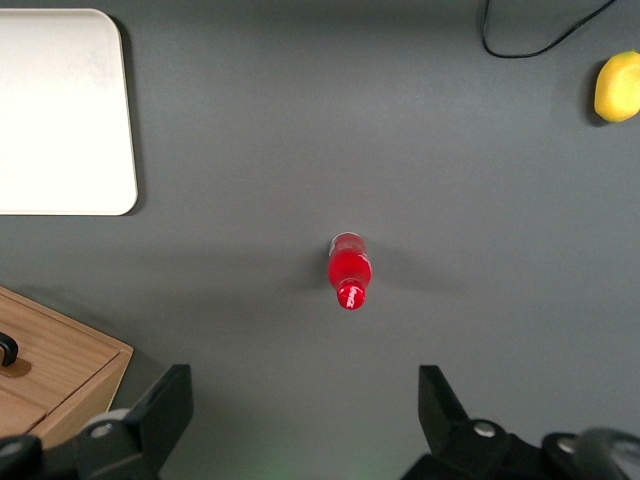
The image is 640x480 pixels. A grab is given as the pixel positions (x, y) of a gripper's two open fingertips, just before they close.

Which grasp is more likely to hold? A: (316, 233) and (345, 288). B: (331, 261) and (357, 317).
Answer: B

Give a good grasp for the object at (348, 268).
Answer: [[326, 284], [373, 279]]

